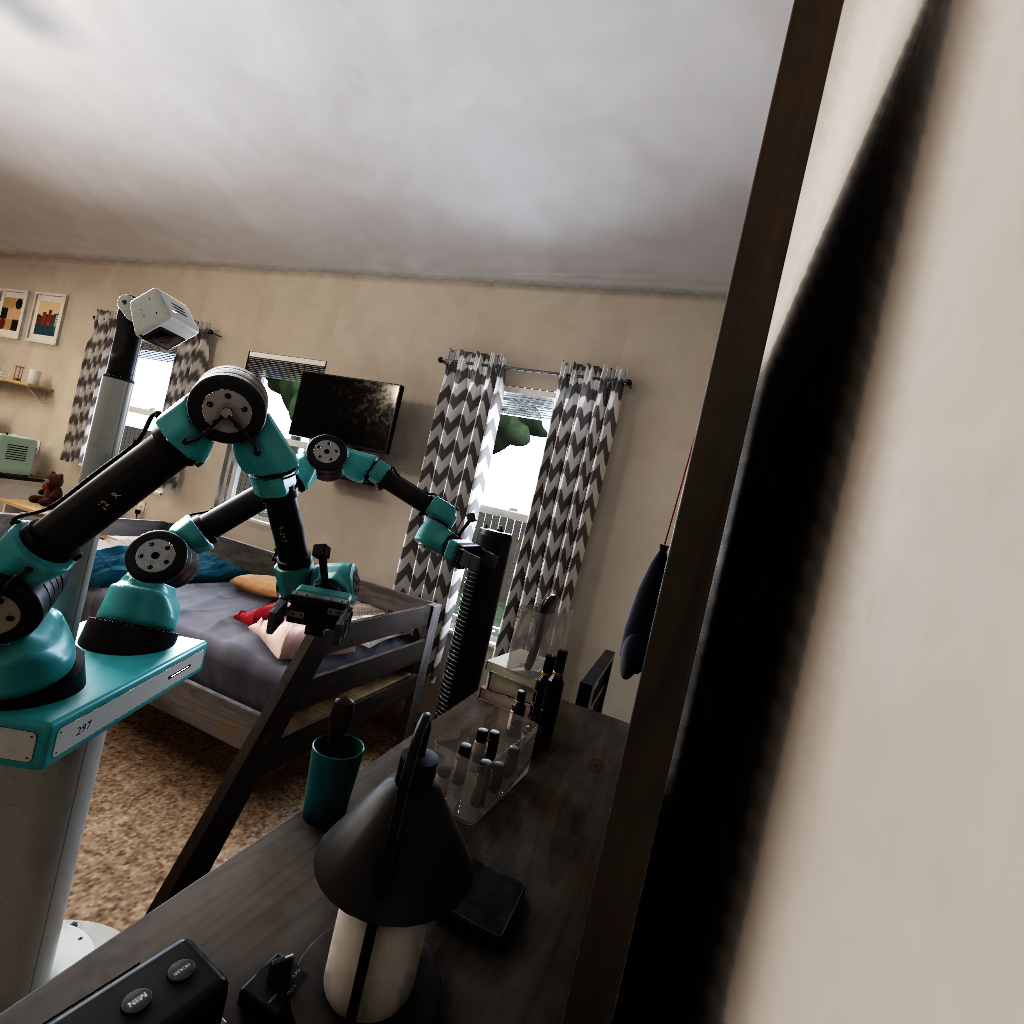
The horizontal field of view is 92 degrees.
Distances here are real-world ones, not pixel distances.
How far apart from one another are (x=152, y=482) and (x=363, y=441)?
1945 mm

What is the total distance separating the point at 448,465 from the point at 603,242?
131.2 cm

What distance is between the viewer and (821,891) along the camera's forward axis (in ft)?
0.664

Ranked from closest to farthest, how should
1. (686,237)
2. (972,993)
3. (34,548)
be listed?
(972,993)
(34,548)
(686,237)

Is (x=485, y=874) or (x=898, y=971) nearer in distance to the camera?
(x=898, y=971)

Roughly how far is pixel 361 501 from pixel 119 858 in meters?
1.825

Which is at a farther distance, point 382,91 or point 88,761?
point 382,91

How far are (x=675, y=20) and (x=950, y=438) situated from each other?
176.2cm

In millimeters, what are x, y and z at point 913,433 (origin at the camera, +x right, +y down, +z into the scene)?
(174, -34, 214)

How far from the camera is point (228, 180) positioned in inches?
98.82

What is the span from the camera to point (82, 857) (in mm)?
1502

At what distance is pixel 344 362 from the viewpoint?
9.966 feet

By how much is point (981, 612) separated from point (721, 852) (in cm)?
37.1

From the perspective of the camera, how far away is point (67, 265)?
402.4 centimetres

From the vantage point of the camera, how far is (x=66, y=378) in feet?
12.850

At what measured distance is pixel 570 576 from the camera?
2.375m

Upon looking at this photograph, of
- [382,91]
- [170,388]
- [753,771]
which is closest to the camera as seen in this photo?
[753,771]

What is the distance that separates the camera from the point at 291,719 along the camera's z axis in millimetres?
1829

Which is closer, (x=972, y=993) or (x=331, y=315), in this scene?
(x=972, y=993)

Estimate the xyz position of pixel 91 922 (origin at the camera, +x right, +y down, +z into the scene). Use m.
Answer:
(-1.082, 1.056, 1.269)

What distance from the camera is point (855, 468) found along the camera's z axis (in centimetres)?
28.4

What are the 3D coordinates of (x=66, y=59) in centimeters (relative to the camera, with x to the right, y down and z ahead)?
(-183.7, -186.6, 203.5)

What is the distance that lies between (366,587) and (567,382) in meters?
1.523
